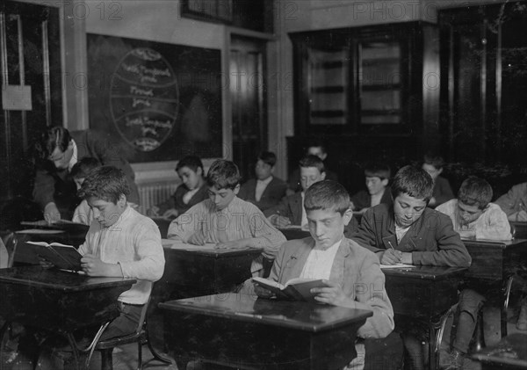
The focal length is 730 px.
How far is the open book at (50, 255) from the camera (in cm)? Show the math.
Endpoints: (25, 243), (81, 255)
Actual size ~ 24.1 cm
Size in the image = sqrt((81 - 25)**2 + (255 - 243)**2) = 57 px
Distance from the camera = focal length * actual size / size in the image = 730 * 24.1 / 57 = 308.6 cm
